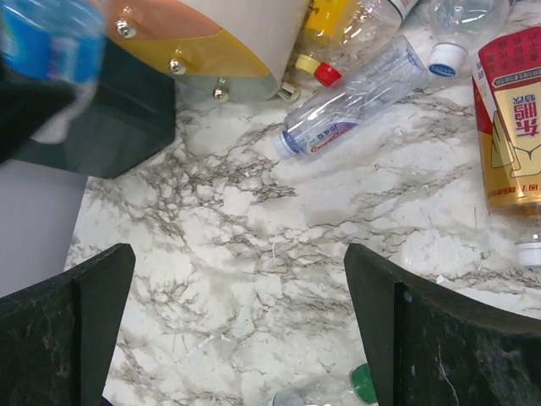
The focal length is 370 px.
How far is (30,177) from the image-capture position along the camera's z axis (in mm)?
735

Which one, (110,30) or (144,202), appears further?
(144,202)

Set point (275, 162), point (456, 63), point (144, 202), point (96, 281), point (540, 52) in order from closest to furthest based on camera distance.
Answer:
point (96, 281) → point (540, 52) → point (456, 63) → point (275, 162) → point (144, 202)

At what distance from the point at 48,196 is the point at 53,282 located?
2.601ft

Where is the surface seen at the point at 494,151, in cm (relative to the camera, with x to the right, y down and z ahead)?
(17.5, -4.0, 29.2)

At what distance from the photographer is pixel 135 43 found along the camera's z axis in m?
0.435

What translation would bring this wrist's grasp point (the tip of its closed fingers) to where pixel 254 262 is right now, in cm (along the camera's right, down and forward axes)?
(-0.8, 5.8, 32.8)

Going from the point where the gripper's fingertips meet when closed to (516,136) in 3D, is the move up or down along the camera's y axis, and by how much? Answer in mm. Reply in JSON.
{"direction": "up", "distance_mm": 69}

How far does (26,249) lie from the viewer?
743 mm

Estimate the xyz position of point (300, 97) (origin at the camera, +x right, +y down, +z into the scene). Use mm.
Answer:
(39, -140, 492)

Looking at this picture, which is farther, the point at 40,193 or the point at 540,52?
the point at 40,193

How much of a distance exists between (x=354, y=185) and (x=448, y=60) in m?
0.152

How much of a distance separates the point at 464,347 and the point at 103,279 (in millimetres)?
101

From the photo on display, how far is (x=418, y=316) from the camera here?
0.088m

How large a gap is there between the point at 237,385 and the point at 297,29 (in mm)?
439

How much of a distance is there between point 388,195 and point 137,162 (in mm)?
475

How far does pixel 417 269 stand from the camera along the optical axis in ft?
1.186

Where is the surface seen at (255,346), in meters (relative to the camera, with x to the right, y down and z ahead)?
(-0.019, 0.176, 0.447)

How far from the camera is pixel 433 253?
1.169 ft

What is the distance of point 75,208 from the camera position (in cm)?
81.6

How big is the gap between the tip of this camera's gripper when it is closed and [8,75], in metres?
0.231

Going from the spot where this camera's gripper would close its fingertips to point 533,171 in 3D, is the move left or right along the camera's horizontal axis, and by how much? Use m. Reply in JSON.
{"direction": "right", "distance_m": 0.202}

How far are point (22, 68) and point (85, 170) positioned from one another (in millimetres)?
453

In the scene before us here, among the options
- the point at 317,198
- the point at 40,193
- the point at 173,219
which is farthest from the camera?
the point at 40,193

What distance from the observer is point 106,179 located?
2.437 ft

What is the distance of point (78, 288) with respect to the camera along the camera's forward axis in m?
0.098

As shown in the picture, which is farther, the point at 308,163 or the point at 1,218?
the point at 1,218
